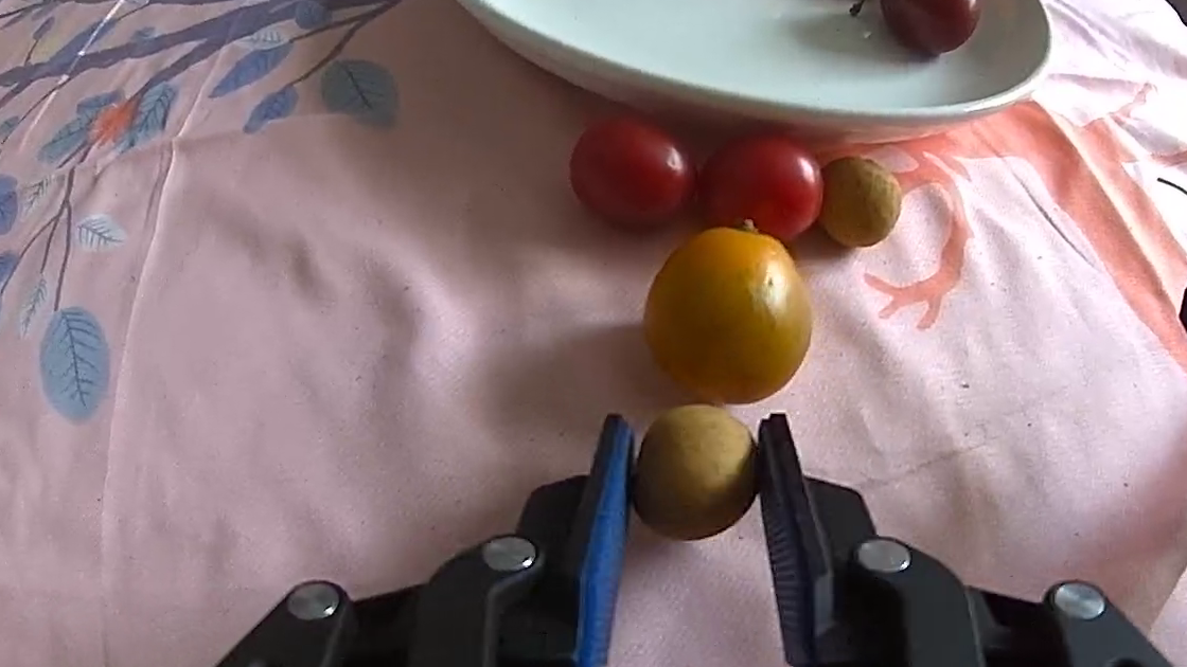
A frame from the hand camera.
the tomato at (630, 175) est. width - 1.2in
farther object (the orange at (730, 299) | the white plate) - the white plate
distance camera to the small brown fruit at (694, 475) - 4.3in
